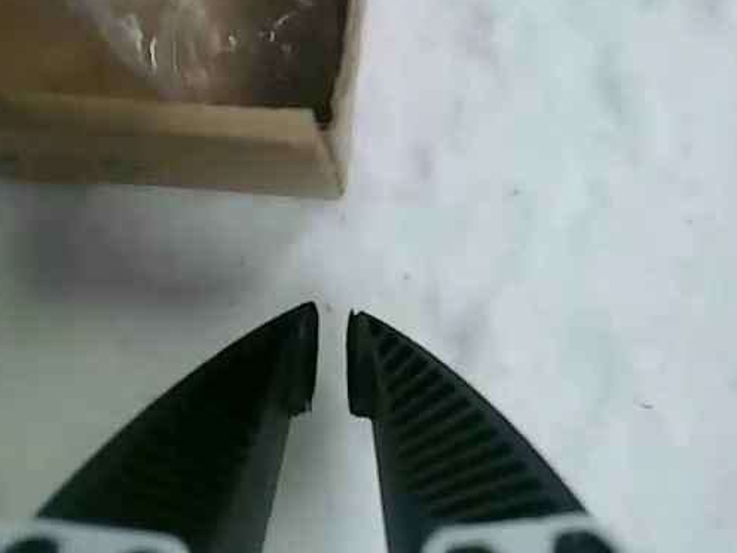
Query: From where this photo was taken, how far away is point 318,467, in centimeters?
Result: 15.3 cm
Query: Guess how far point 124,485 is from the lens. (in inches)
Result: 3.6 in
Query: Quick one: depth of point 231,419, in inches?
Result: 4.2 in
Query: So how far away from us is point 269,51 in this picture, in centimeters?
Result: 15.7 cm
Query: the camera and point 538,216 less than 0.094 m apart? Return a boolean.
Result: false
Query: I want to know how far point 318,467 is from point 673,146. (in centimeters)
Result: 11.1 cm
